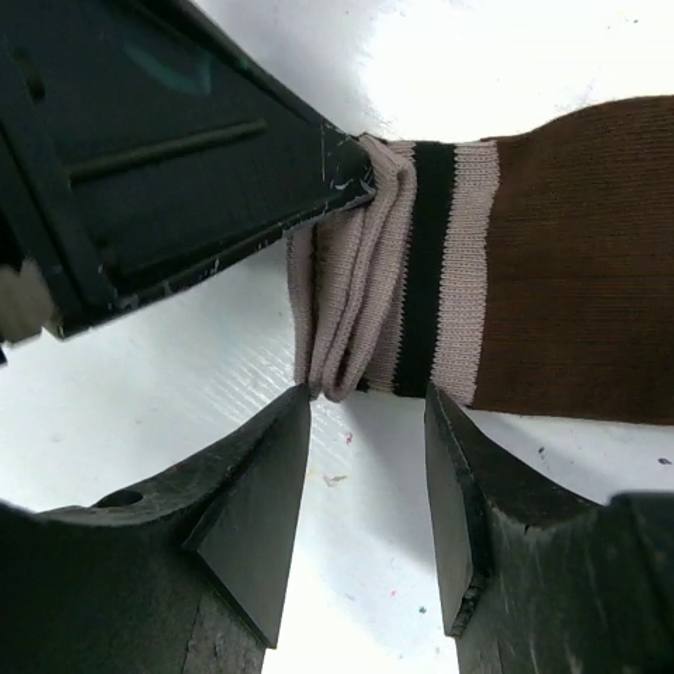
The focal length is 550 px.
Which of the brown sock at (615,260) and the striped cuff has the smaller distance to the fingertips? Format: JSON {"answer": "striped cuff"}
